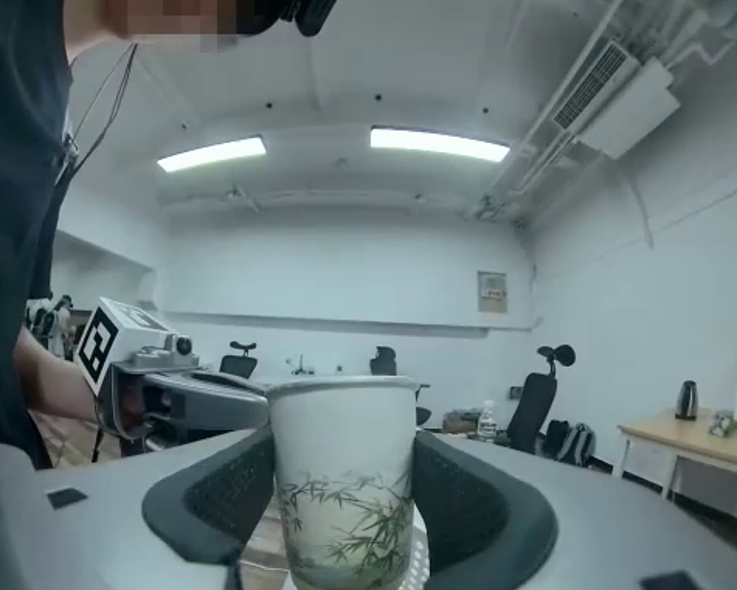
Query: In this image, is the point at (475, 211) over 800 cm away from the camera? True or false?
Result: False
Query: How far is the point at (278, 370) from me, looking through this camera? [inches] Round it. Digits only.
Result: 114
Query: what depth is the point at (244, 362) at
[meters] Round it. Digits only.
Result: 2.42
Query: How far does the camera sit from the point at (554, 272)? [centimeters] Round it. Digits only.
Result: 268
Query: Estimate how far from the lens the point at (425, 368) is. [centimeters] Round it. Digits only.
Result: 293
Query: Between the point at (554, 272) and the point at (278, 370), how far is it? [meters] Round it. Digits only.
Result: 3.86
